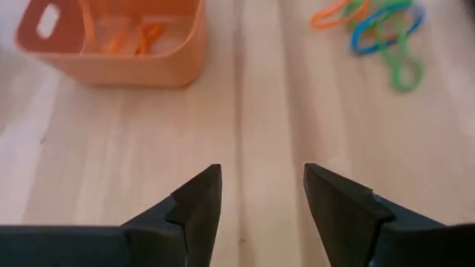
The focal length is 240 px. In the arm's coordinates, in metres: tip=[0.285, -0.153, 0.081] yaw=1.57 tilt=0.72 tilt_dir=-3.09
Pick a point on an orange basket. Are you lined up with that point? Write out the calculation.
Orange basket: pixel (106, 65)
Going straight down, the gripper lands at: (257, 199)
Gap right in the image ≈ -0.119 m
Gap up in the image ≈ 0.102 m
Image right, in the arm's axes = (cos(yaw), sin(yaw)) = (cos(1.57), sin(1.57)) = (0.001, 1.000)
Image up, in the arm's axes = (-sin(yaw), cos(yaw)) = (-1.000, 0.001)
Move = gap right × image right + gap up × image up = -0.119 × (0.001, 1.000) + 0.102 × (-1.000, 0.001) = (-0.102, -0.119) m
Goal = tip + move = (0.285, -0.153) + (-0.102, -0.119) = (0.183, -0.272) m
Length of the move = √((-0.102)² + (-0.119)²) = 0.157 m
Lined up (within 0.02 m)? 0.157 ≥ 0.02, so no
